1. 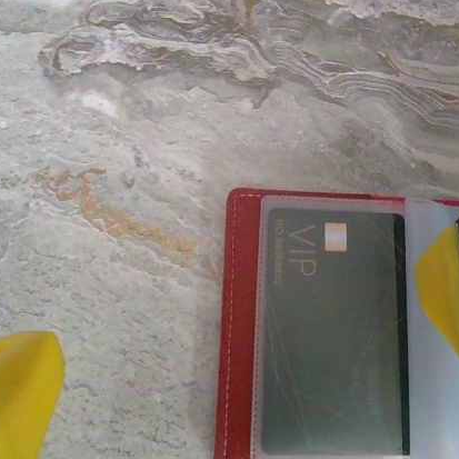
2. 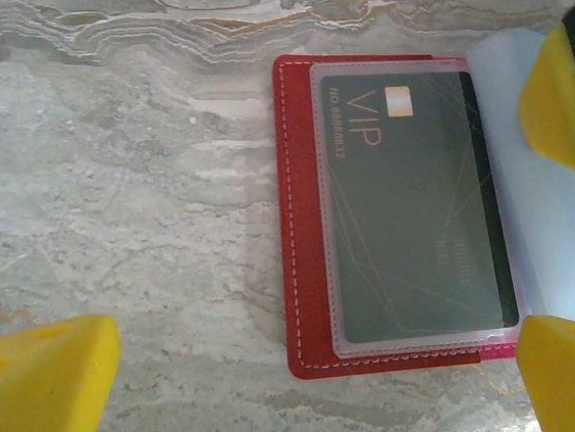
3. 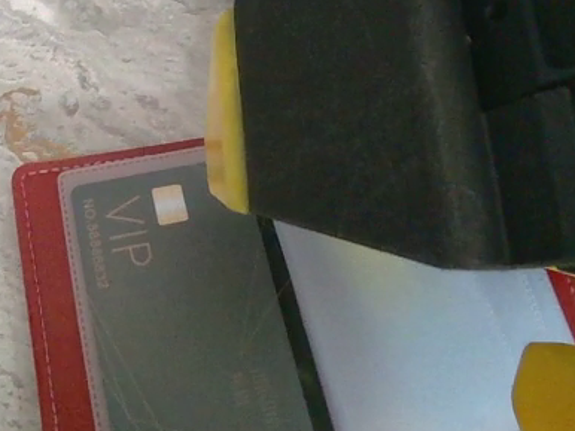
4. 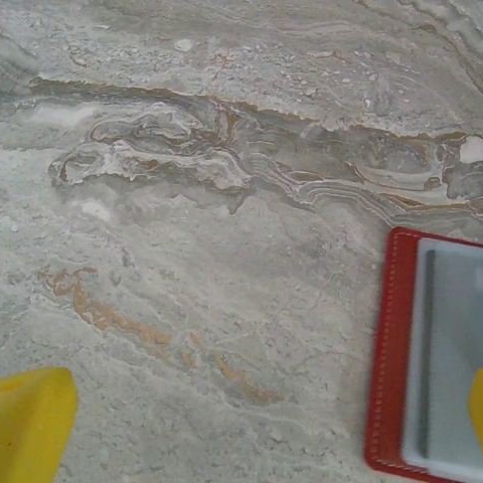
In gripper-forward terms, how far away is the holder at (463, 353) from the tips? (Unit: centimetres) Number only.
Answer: 6.6
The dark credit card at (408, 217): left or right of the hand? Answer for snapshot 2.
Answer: right
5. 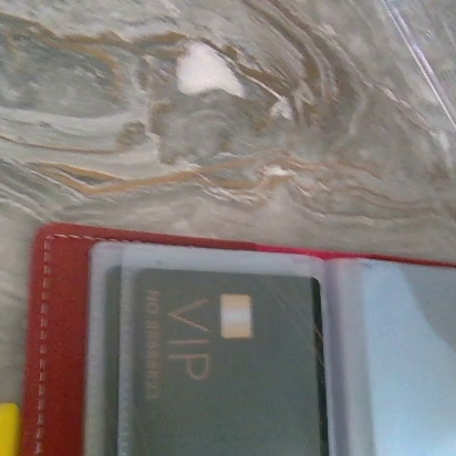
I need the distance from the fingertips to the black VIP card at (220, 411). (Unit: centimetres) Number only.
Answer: 1.5
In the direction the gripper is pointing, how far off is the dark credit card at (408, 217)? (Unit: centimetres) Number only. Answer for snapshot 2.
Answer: 4.1
